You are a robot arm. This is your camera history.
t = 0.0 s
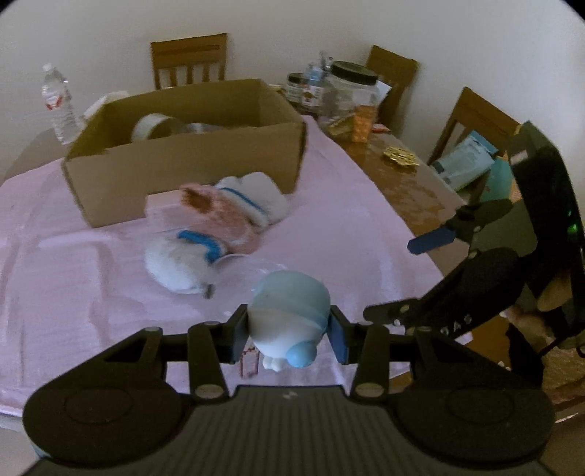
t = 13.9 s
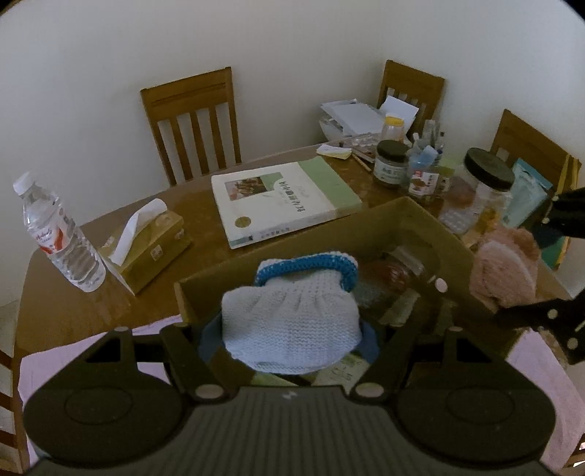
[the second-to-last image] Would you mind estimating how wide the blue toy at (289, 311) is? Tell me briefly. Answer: Looks like 3.9 centimeters.
